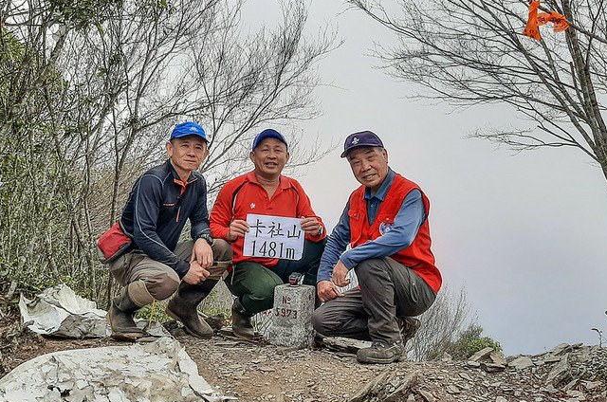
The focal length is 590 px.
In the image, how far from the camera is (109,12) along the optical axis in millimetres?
5573

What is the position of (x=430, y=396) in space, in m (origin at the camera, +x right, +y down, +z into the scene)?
(0.63, 0.97, 2.95)

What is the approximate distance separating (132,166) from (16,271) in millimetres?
3946

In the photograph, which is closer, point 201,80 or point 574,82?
point 574,82

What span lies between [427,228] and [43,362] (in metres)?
2.36

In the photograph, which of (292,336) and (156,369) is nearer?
(156,369)

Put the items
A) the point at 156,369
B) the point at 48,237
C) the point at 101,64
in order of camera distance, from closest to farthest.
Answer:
the point at 156,369, the point at 48,237, the point at 101,64

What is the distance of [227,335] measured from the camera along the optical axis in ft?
14.6

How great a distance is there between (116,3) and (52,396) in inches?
151

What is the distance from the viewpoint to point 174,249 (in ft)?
13.8

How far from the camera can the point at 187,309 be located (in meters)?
4.25

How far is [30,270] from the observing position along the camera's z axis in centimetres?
523

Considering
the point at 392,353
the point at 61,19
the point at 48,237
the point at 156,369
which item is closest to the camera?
the point at 156,369

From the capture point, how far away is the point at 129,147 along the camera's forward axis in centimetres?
761

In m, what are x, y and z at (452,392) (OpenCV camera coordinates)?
(0.77, 0.98, 3.07)

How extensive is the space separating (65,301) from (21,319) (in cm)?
40

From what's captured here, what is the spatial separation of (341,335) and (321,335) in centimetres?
24

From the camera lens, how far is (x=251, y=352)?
3.77m

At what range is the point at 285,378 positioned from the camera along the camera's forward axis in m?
3.23

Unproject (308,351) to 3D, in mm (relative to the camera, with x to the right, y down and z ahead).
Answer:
(34, 983, 3885)

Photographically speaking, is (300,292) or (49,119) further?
(49,119)

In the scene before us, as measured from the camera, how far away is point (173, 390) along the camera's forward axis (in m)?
2.80

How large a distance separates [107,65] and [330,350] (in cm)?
484
